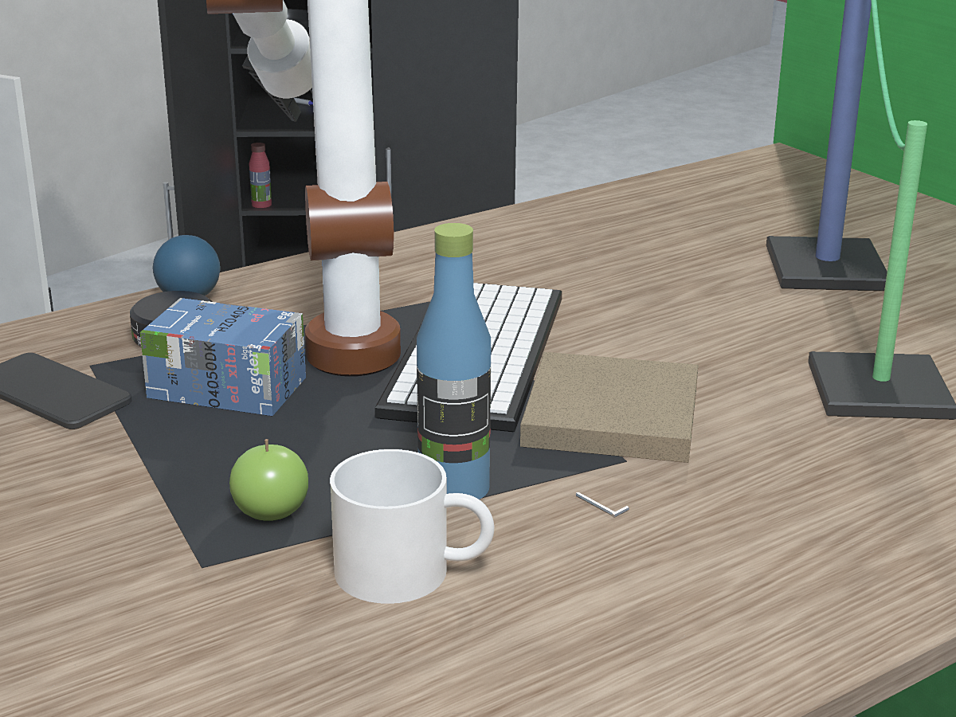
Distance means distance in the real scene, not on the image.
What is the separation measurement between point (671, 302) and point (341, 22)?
0.490m

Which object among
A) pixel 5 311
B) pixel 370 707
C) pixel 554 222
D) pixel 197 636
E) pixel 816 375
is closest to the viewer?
pixel 370 707

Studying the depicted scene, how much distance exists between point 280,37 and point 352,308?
0.365 m

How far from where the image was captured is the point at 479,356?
1.152 m

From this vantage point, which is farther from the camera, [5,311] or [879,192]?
[5,311]

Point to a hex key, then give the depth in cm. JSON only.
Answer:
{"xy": [601, 507], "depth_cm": 119.8}

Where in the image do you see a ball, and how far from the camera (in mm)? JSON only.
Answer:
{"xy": [186, 265], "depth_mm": 1531}

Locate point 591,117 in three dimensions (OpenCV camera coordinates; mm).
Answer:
(399, -847, 5125)

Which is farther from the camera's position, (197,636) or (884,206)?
(884,206)

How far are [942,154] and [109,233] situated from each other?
8.505 ft

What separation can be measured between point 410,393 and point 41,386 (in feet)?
1.147

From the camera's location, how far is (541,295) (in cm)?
154.9

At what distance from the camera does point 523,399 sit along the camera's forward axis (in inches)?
53.02

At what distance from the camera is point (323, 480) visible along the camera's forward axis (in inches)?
48.69

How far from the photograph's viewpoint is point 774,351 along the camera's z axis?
1.472m

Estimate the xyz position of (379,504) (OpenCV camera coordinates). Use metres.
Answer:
(-0.077, 0.114, 1.139)

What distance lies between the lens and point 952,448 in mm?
1295

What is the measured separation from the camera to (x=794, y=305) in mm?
1576

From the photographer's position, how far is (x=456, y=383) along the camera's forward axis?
1.154 metres
